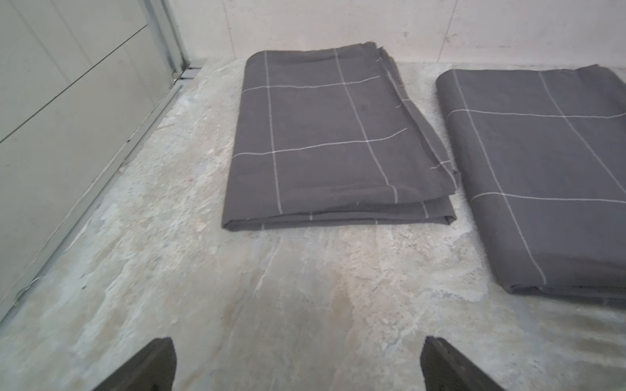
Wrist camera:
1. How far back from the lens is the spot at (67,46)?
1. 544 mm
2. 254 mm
2.
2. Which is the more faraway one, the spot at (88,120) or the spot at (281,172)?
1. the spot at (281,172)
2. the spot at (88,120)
2.
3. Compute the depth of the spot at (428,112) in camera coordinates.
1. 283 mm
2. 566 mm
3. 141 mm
1.
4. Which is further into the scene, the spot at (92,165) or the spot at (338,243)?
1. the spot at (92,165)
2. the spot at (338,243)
1.
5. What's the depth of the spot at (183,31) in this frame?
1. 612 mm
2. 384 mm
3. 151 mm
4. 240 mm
2.
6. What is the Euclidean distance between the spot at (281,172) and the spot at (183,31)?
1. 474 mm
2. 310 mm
2.
